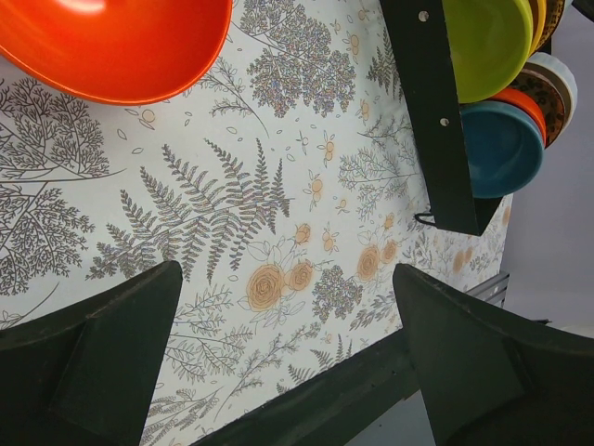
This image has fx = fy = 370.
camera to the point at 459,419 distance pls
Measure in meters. Approximately 0.093 meters.
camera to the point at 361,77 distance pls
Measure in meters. Approximately 0.335 meters.
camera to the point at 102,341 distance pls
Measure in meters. Approximately 0.089 meters.
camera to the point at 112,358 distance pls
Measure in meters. Approximately 0.094 meters.
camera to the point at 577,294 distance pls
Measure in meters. Approximately 0.702 meters.
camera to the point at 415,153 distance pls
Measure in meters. Approximately 0.426 meters.
